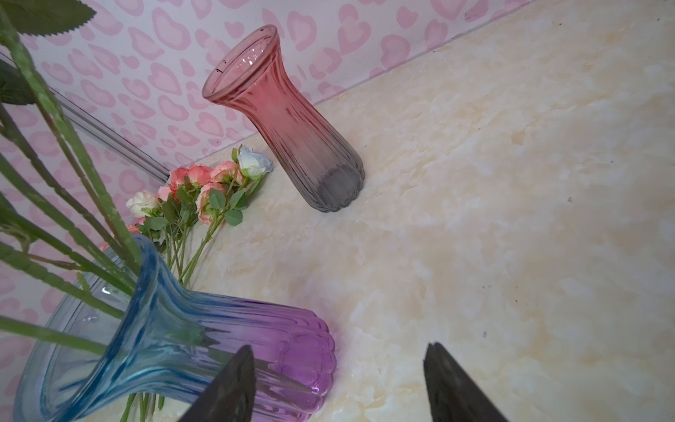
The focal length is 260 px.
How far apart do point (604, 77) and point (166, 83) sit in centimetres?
78.5

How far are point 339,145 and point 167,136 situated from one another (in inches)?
25.14

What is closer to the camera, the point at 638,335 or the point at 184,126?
the point at 638,335

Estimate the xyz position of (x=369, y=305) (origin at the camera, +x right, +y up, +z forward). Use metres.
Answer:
(0.037, -0.101, 0.304)

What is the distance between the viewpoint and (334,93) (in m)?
0.592

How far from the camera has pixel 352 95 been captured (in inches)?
20.95

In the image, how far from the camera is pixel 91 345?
176 millimetres

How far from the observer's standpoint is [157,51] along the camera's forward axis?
55.9 centimetres

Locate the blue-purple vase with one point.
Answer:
[249, 339]

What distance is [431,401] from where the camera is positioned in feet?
0.292

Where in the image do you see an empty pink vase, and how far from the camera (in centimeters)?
(290, 114), 29.5 centimeters

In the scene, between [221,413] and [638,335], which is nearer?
[221,413]

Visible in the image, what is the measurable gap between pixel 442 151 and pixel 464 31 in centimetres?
26.3

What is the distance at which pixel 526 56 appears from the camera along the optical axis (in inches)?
14.29

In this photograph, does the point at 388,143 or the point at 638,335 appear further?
the point at 388,143

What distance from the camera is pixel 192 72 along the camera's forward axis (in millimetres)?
590

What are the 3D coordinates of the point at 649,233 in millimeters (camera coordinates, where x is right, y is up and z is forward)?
(257, -17, 216)

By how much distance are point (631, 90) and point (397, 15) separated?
0.349 metres

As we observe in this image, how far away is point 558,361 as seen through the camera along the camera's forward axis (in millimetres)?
207
